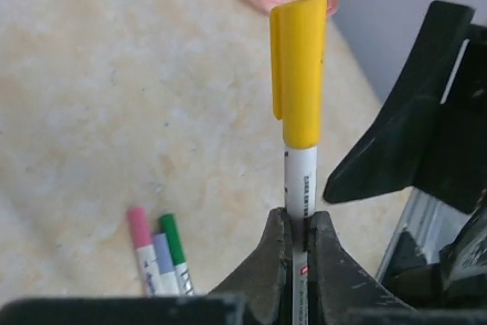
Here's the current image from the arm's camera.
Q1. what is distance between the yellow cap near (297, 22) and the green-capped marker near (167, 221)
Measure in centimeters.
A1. ~27.9 centimeters

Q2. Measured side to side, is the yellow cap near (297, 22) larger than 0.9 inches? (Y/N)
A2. N

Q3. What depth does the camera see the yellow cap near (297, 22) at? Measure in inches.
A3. ~4.0 inches

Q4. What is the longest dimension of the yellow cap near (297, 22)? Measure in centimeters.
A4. ~3.9 centimeters

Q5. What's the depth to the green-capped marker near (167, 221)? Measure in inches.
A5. ~13.7 inches

